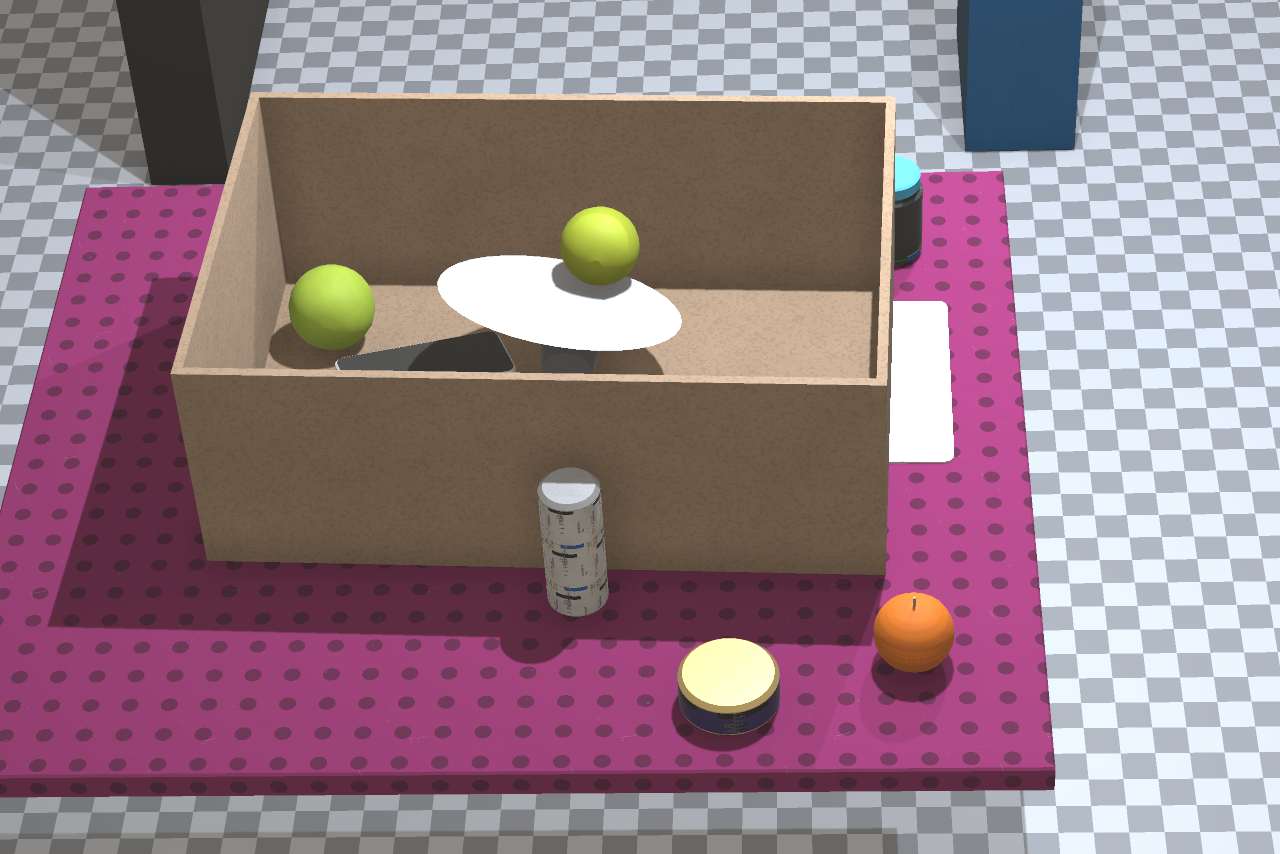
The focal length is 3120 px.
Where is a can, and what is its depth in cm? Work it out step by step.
Location: (728, 686)
Edges: (678, 686), (779, 686)
Apparent size = 779 - 678 = 101 px
Physical size ~ 8.3 cm
Depth = focal length * physical size / apparent size = 3120 * 8.3 / 101 = 256.4 cm
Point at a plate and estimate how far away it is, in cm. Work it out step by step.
Location: (557, 304)
Edges: (439, 279), (679, 327)
Apparent size = sqrt((679 - 439)**2 + (327 - 279)**2) = 245 px
Physical size ~ 22.3 cm
Depth = focal length * physical size / apparent size = 3120 * 22.3 / 245 = 284.0 cm
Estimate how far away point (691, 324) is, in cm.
297.5
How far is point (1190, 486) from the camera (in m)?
3.712
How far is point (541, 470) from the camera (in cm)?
266.5
